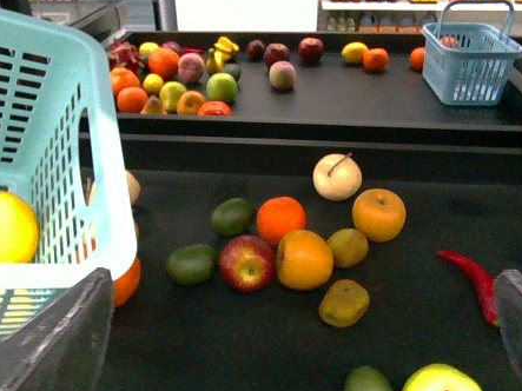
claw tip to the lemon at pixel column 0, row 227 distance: 43.4 centimeters
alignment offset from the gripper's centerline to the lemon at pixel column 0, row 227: left: 26.0 centimeters, down: 19.3 centimeters
